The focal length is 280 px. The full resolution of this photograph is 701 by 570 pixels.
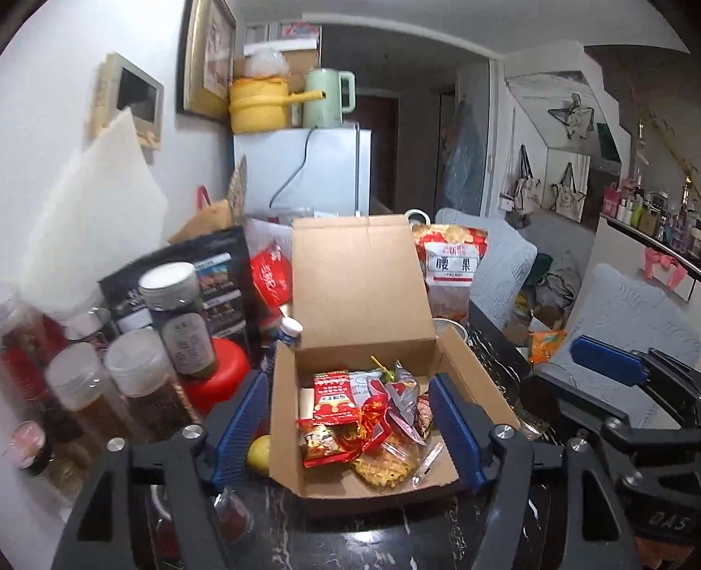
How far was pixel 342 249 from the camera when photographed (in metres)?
0.503

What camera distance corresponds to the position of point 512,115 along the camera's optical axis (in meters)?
1.552

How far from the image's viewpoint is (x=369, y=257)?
502 mm

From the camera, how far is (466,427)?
7.6 cm

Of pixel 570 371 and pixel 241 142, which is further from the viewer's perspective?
pixel 241 142

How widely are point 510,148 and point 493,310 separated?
1635 mm

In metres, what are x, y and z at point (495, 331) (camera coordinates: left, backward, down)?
(-0.350, -0.614, 0.109)

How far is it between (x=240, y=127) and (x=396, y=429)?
1.003m

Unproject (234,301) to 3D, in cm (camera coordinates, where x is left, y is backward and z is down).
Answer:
(16.3, -37.6, 2.3)

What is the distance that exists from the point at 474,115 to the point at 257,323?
7.461ft

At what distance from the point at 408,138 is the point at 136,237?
3.600 metres

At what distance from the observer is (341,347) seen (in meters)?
0.427

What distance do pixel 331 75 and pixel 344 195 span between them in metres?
0.483

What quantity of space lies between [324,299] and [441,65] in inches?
103.62

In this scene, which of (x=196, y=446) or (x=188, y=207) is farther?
(x=188, y=207)

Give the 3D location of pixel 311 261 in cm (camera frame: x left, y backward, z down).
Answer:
(6.7, -48.5, -4.1)

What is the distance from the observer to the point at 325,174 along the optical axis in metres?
0.987

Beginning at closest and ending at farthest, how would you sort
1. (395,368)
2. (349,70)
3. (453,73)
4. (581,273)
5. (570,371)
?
(395,368) < (570,371) < (581,273) < (453,73) < (349,70)

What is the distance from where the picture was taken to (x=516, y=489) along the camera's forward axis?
47 millimetres

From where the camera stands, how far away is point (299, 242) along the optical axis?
0.502 m

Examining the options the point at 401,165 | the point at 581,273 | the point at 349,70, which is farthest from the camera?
the point at 401,165

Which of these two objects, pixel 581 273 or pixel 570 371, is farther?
pixel 581 273

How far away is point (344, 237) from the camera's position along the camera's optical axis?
1.691 feet
